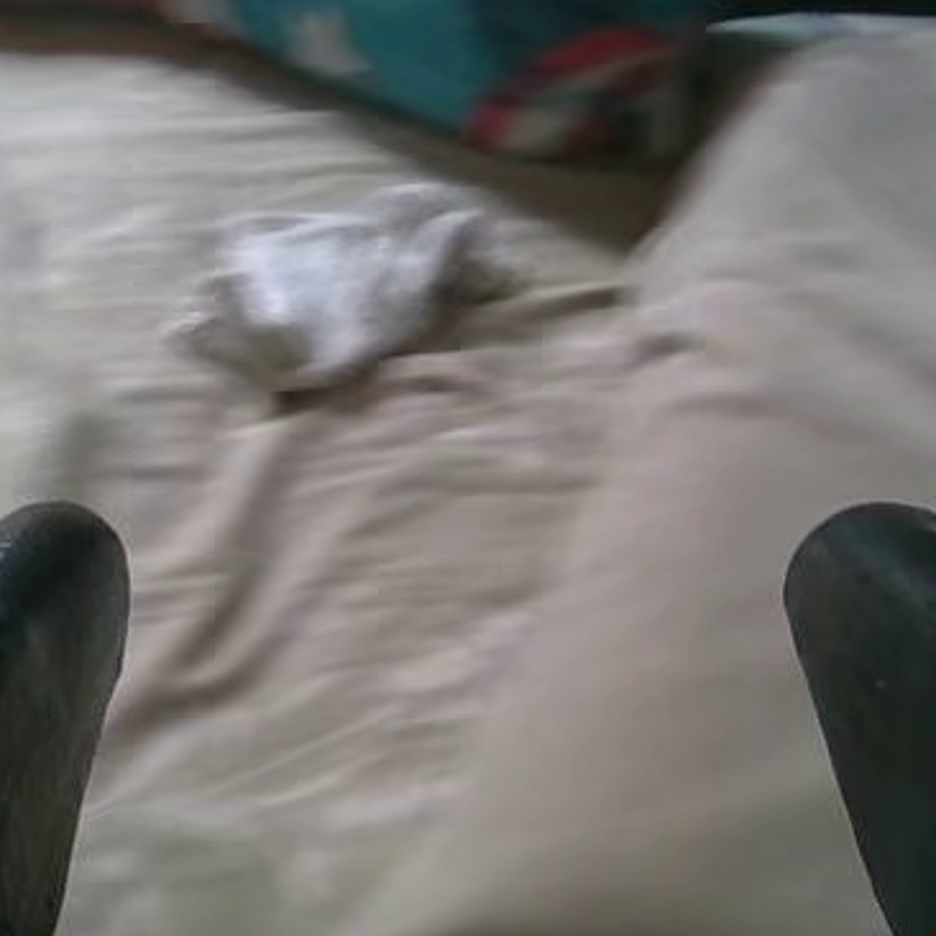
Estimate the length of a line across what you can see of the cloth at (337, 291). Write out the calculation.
Physical size ≈ 19.3 cm
Opposite edges: (179, 321), (503, 260)
Size in the image = √((503 − 179)² + (321 − 260)²) = 330 px
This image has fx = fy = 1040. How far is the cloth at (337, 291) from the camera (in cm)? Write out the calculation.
Depth = focal length × physical size / size in the image = 1040 × 19.3 / 330 = 60.8 cm
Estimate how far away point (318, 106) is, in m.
0.765
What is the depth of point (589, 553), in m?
0.352
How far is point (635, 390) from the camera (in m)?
0.431
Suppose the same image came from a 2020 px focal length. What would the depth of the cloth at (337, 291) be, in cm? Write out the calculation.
Depth = focal length × physical size / size in the image = 2020 × 19.3 / 330 = 118.1 cm
